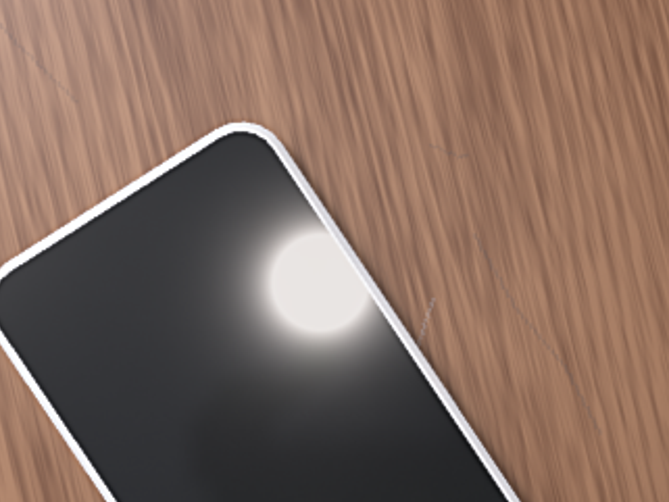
Now find how far the phone @ <253, 405> is from the surface at <51, 436>.
[A] 7 centimeters
[B] 10 centimeters
[C] 5 centimeters
[C] 5 centimeters
What's the range from the camera to the phone @ <253, 405>?
[A] 11 centimeters
[B] 23 centimeters
[B] 23 centimeters
please estimate depth for the surface at <259, 403>
[A] 23 centimeters
[B] 8 centimeters
[C] 13 centimeters
[D] 5 centimeters
[A] 23 centimeters
Tell me the distance from the viewpoint to the surface at <144, 357>.
[A] 8 centimeters
[B] 23 centimeters
[C] 13 centimeters
[B] 23 centimeters
please estimate depth for the surface at <603, 86>
[A] 47 centimeters
[B] 24 centimeters
[B] 24 centimeters
